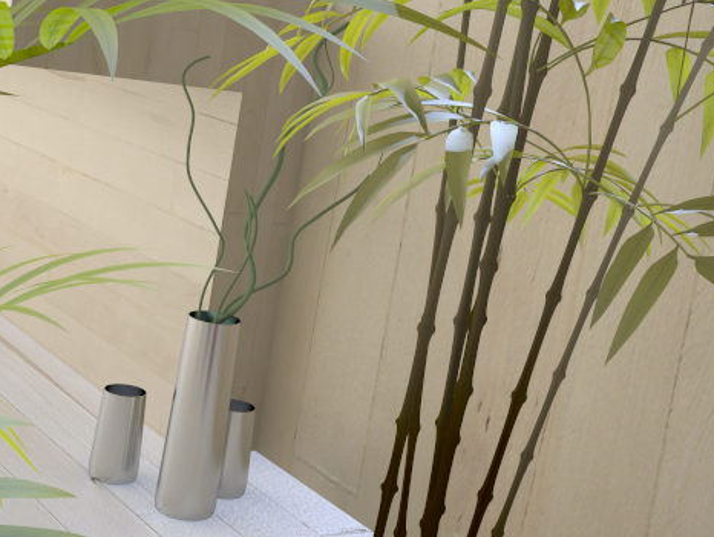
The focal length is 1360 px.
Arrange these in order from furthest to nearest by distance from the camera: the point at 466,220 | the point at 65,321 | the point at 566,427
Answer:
the point at 65,321, the point at 466,220, the point at 566,427

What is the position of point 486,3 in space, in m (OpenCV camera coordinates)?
(0.10, -0.20, 1.03)

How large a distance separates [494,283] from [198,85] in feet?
1.90

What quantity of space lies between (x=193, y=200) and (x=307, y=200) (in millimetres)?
192

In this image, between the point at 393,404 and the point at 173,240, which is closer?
the point at 393,404

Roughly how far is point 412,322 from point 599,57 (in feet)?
3.32

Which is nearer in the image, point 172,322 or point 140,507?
point 140,507

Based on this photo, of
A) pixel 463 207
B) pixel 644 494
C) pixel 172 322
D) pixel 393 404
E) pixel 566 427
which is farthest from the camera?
pixel 172 322

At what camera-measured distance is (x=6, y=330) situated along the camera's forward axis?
110 inches

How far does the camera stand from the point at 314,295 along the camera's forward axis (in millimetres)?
2192

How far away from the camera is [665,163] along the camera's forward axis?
161cm

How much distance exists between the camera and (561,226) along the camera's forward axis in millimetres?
1748

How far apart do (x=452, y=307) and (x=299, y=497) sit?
0.43 m

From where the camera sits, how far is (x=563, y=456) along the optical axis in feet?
5.71

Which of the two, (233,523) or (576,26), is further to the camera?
(233,523)

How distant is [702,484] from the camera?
156 cm

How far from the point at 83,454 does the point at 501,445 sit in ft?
3.96

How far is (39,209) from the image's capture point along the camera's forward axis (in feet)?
9.06

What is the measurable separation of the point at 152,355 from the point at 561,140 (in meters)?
0.91

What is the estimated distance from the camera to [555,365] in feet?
5.75

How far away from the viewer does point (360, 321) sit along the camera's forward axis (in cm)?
209

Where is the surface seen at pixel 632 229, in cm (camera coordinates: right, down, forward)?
(33, -5, 165)

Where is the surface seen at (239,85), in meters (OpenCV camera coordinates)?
(-0.19, -0.29, 2.13)
